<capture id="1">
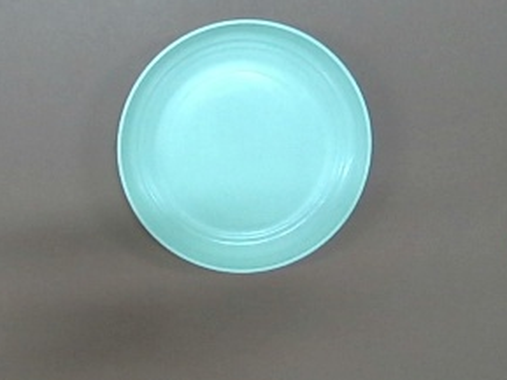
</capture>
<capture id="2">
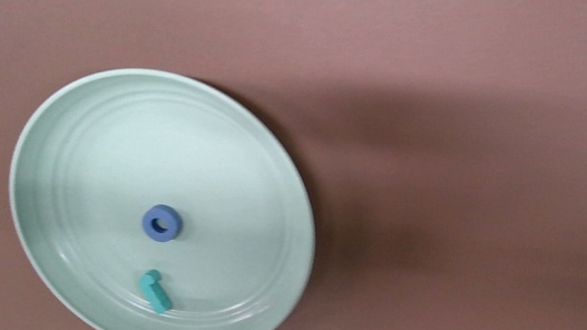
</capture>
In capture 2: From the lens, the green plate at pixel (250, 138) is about 10 inches away.
